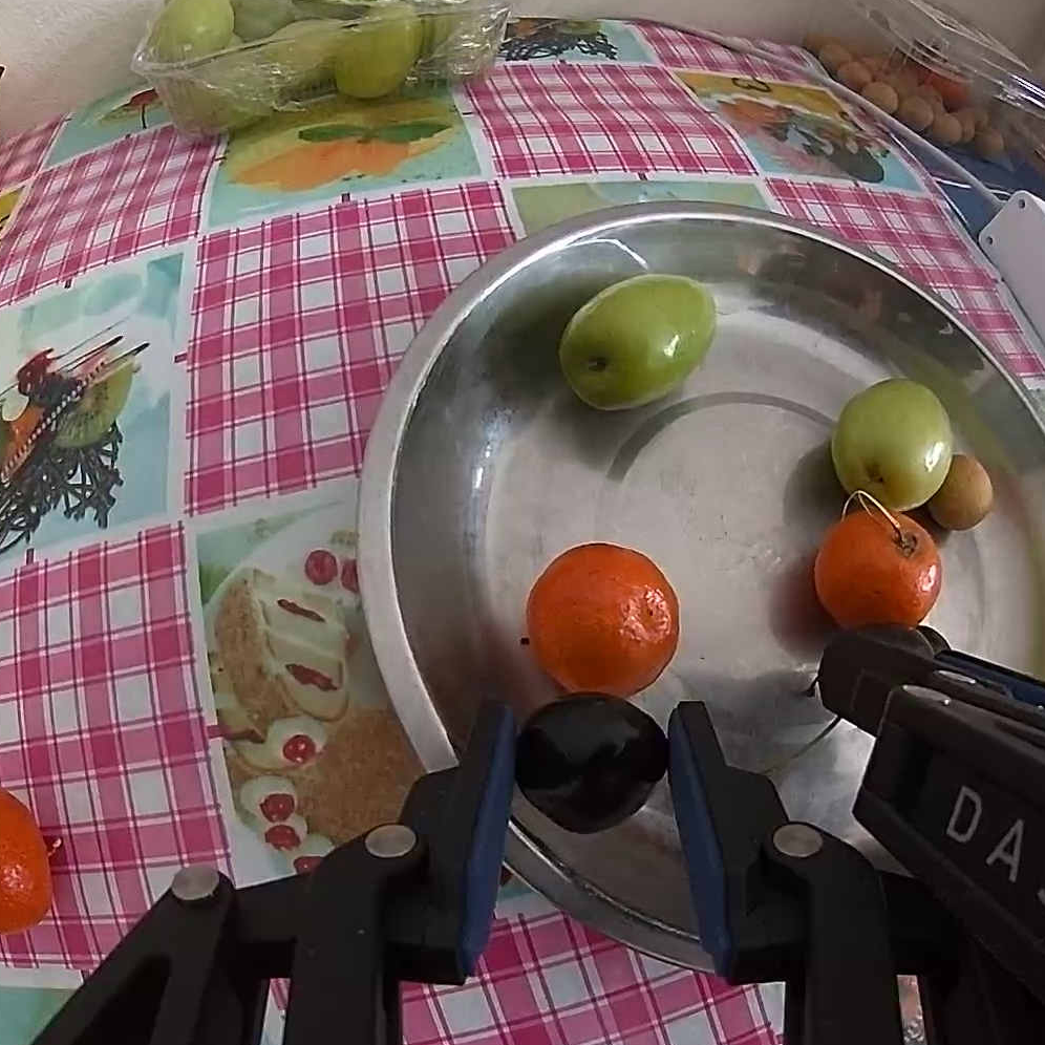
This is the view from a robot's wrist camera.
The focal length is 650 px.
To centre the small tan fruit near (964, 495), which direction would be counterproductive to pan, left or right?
left
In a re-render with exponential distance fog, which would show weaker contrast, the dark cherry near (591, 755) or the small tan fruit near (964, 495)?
the small tan fruit
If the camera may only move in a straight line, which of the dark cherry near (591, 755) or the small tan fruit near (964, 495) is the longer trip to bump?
the small tan fruit
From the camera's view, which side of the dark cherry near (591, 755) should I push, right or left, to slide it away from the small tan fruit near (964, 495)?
right
